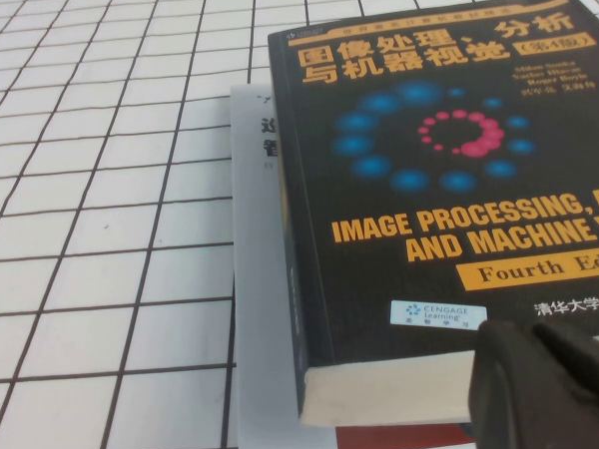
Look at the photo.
Looking through the camera, pixel (218, 128) is about 428 mm away.
The Euclidean distance from pixel (178, 125) to pixel (431, 110) measures 208 mm.
In terms of distance to the camera, between pixel (431, 110) and pixel (466, 254) the larger belongs to pixel (431, 110).
In this image, the depth of pixel (219, 258) is roughly 328 mm.
The additional distance from the camera to pixel (178, 125), beyond pixel (209, 336), is 147 mm.
The depth at pixel (505, 29) is 345 mm.
